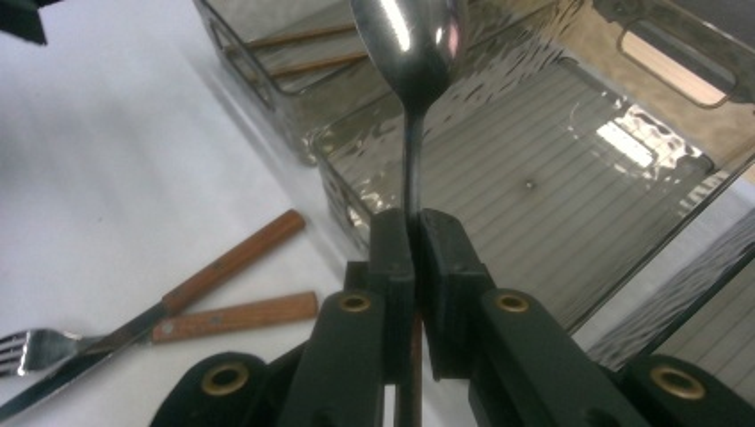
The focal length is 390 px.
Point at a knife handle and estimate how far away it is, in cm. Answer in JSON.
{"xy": [287, 225], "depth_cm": 25.8}
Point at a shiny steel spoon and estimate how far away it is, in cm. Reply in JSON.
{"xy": [410, 29], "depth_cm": 8.6}
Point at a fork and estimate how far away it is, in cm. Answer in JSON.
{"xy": [34, 349], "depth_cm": 21.7}
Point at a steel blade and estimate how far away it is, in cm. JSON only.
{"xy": [138, 328], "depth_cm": 22.8}
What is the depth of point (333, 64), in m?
0.336
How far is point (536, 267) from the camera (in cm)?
25.5
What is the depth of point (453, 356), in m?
0.074
